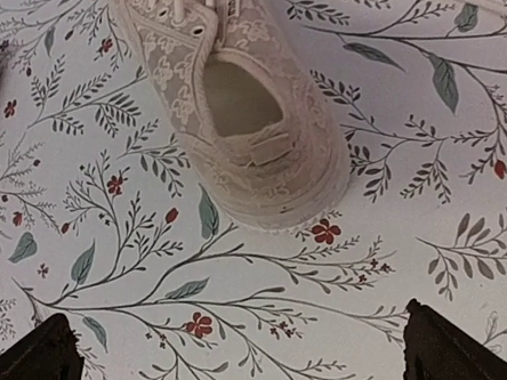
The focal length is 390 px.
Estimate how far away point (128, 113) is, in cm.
26.4
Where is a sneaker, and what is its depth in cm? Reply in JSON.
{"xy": [260, 137], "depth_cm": 13.7}
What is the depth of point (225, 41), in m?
0.185
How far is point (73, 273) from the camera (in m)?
0.239
